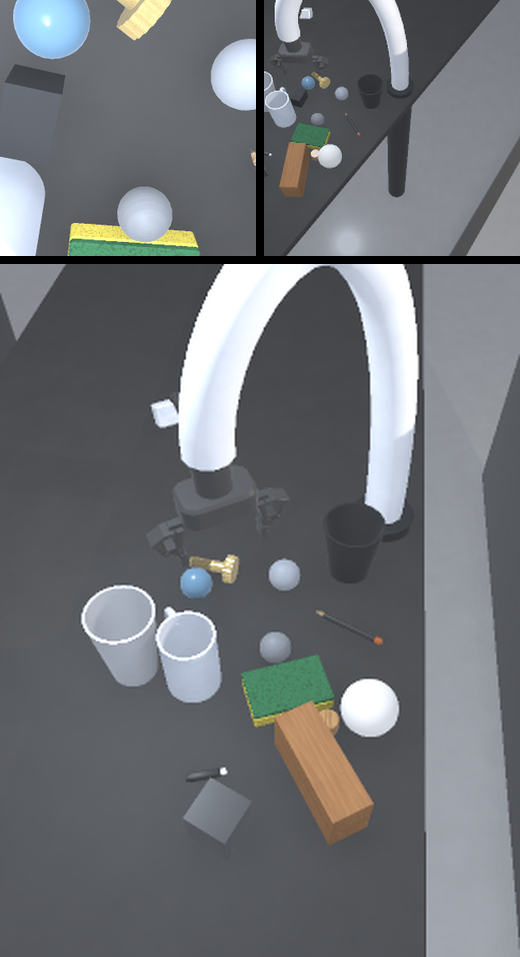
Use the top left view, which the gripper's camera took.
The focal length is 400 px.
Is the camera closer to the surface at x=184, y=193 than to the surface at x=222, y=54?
No
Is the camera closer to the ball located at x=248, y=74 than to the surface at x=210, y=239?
Yes
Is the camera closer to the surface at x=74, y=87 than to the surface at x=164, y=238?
Yes
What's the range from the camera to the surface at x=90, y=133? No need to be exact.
Around 0.28 m
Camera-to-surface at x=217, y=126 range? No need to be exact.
Around 0.29 m
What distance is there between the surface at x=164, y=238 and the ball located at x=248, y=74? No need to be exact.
Around 0.15 m
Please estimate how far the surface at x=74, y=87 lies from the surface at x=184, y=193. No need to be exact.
Around 0.12 m
